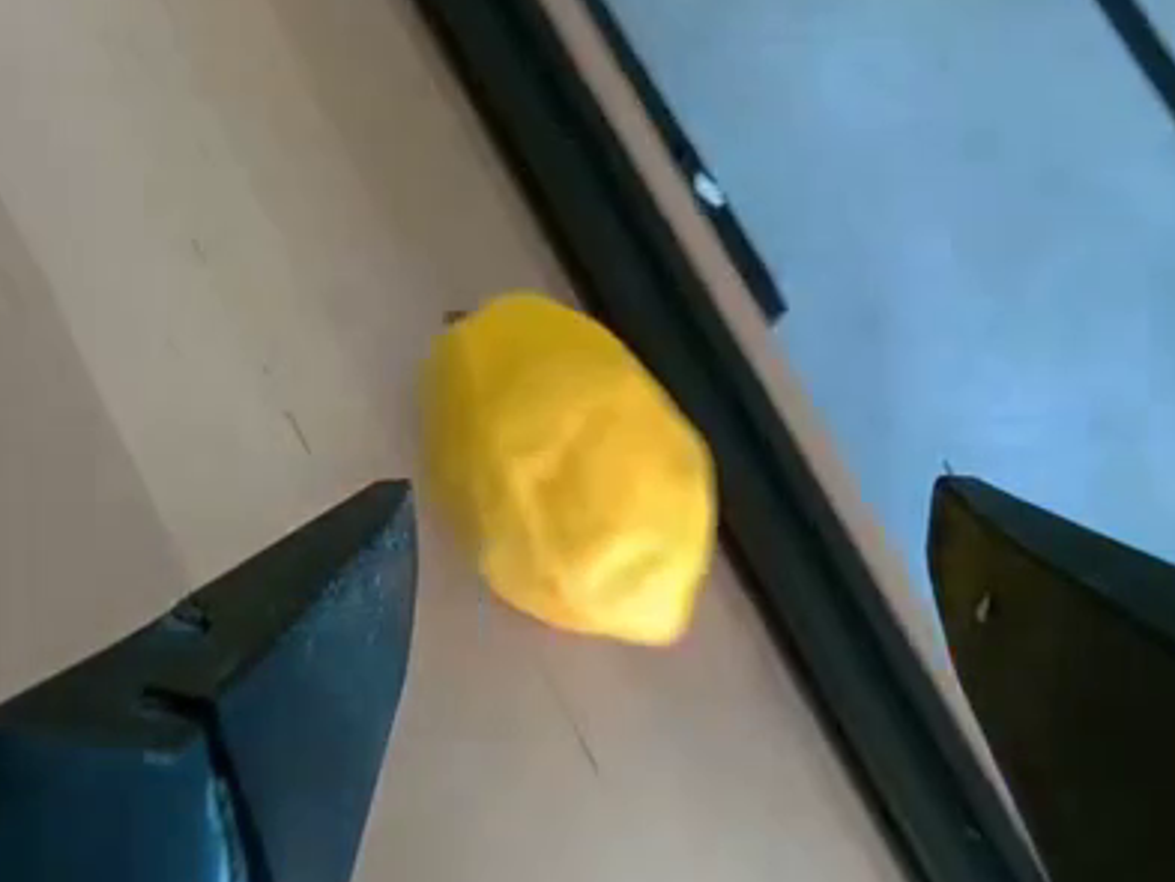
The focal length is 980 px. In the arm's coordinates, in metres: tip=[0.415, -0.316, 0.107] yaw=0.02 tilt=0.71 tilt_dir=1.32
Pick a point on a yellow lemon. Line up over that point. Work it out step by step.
Yellow lemon: at (569, 464)
Spot straight below the gripper: (553, 586)
Gap right in the picture ≈ 0.000 m
Gap up in the picture ≈ 0.019 m
Picture right, in the arm's axes = (cos(yaw), sin(yaw)) = (cos(0.02), sin(0.02)) = (1.000, 0.020)
Picture up, in the arm's axes = (-sin(yaw), cos(yaw)) = (-0.020, 1.000)
Move = gap right · picture right + gap up · picture up = 0.000 · (1.000, 0.020) + 0.019 · (-0.020, 1.000) = (0.000, 0.019) m
Goal = tip + move = (0.415, -0.316) + (0.000, 0.019) = (0.415, -0.297) m
Distance to move = √(0.000² + 0.019²) = 0.019 m
Lined up before the move (within 0.02 m)? 0.019 < 0.02, so yes
